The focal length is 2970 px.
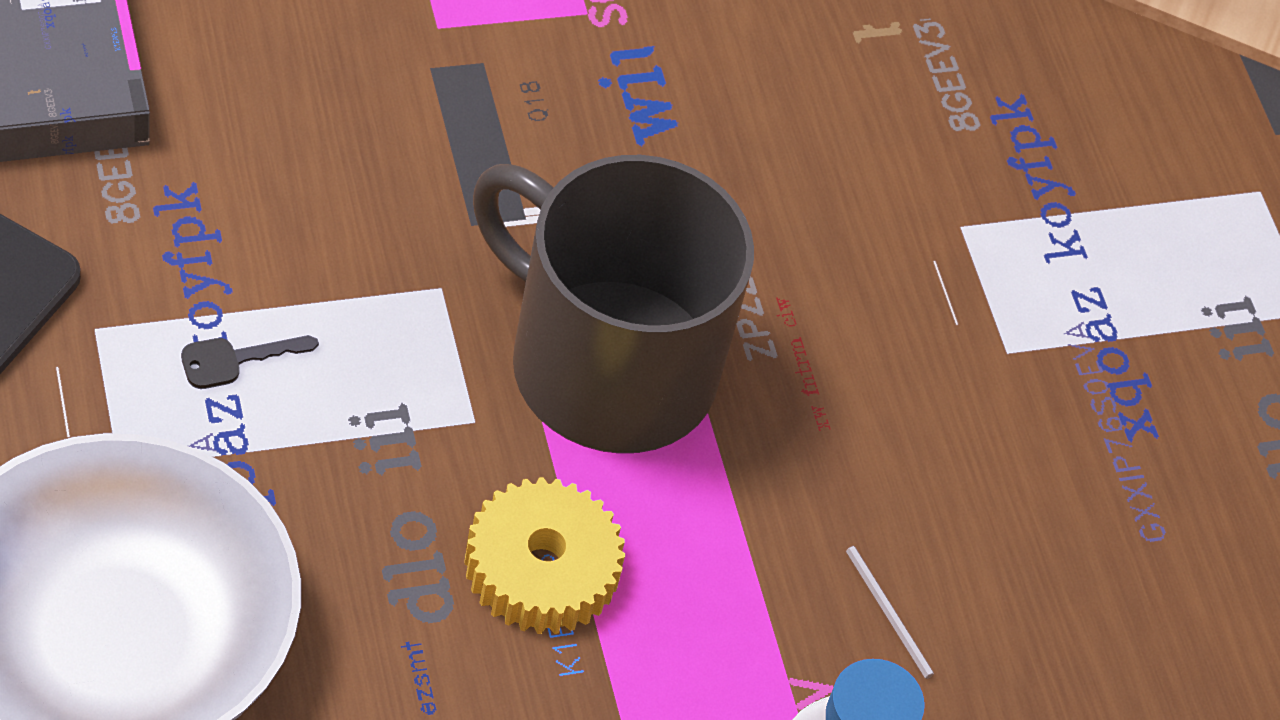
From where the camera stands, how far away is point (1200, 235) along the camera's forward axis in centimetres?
126.3

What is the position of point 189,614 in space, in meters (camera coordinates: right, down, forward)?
(-0.165, 0.093, 1.089)

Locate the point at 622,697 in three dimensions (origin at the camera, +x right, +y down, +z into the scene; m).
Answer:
(-0.006, 0.125, 1.099)

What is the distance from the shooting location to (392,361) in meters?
1.170

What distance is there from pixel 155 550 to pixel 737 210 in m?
0.253

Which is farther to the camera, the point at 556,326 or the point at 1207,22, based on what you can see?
the point at 1207,22

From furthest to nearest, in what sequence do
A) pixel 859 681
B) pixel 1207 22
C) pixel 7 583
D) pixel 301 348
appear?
pixel 1207 22
pixel 301 348
pixel 7 583
pixel 859 681

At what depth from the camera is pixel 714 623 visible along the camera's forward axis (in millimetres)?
1123

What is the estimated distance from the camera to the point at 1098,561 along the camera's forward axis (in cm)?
116.3

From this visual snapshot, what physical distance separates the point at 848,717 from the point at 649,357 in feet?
0.674

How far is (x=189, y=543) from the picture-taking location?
3.614ft

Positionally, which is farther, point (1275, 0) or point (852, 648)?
point (1275, 0)

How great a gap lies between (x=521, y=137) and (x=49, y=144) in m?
0.194

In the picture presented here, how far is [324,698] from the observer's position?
108.2 cm

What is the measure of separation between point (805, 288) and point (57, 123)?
1.016ft

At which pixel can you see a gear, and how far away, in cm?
(533, 578), 110.5 cm

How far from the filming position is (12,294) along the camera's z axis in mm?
1153

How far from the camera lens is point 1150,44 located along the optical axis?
1322 millimetres
